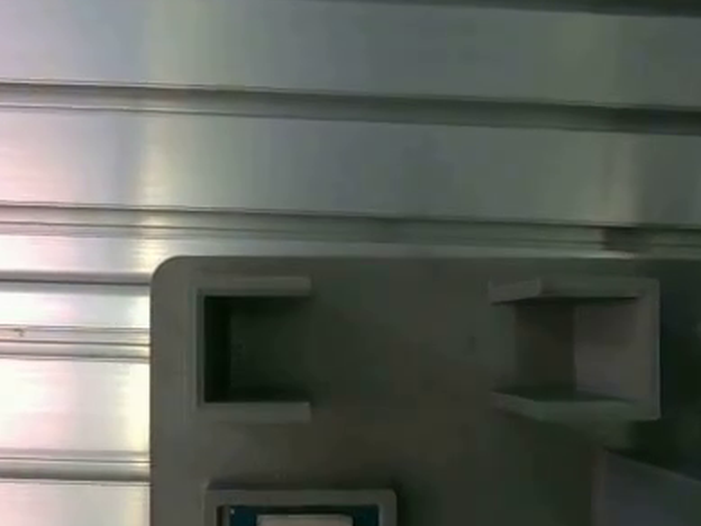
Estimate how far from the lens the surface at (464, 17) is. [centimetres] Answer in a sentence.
From the viewpoint of this photo, the surface at (464, 17) is 24.6 cm away.
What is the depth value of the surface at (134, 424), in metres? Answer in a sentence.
The surface at (134, 424) appears at a camera distance of 0.220 m.
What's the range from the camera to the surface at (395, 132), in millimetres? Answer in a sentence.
From the viewpoint of this photo, the surface at (395, 132) is 240 mm away.
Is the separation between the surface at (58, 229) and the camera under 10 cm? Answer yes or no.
No.
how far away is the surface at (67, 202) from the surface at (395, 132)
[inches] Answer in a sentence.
Between the surface at (395, 132) and the surface at (67, 202), the distance is 4.3 in.
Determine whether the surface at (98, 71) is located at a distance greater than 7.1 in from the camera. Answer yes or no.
Yes.
